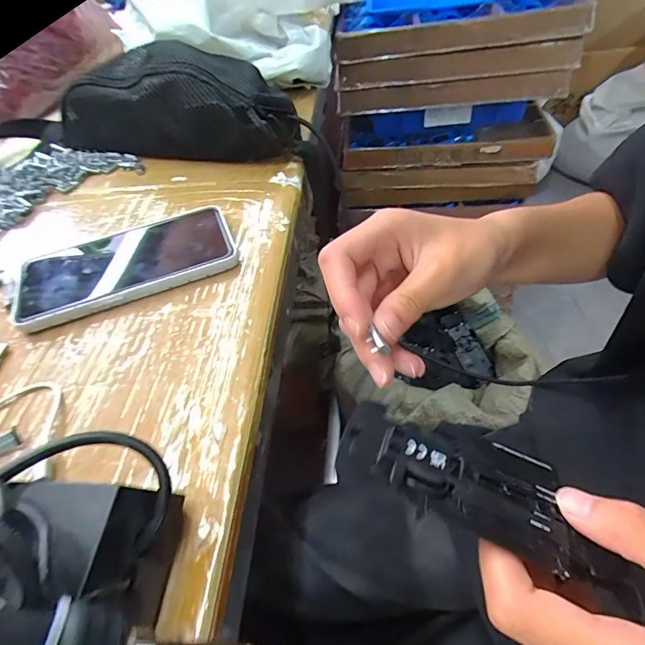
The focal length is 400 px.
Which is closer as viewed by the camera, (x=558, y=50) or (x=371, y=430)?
(x=371, y=430)

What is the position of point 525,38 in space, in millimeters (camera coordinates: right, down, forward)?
(374, -525, 747)

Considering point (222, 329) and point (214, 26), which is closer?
point (222, 329)

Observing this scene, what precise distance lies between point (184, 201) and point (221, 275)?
4.83 inches

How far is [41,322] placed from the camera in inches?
11.34

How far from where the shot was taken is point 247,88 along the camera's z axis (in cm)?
40.3

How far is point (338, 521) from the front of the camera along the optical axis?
449mm

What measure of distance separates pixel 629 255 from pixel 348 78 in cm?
70.2

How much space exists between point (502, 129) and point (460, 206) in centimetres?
18.6

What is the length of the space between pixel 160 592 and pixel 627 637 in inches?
6.81

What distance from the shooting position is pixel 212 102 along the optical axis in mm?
380

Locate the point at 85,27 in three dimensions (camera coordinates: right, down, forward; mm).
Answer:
(-329, -410, 562)

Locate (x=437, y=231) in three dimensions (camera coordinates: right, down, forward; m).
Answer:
(0.059, -0.047, 0.209)

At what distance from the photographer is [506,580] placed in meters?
0.137

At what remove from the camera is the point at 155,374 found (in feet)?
0.851

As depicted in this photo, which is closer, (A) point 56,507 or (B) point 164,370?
(A) point 56,507

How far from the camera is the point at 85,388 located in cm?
25.7

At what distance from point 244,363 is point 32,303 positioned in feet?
0.556

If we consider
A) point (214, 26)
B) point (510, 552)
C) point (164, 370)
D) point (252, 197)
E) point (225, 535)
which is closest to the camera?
point (510, 552)

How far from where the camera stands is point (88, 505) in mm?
160

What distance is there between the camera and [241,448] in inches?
8.89

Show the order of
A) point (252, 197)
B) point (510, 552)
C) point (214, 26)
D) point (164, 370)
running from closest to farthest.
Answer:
1. point (510, 552)
2. point (164, 370)
3. point (252, 197)
4. point (214, 26)

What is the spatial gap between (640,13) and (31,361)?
2107 mm
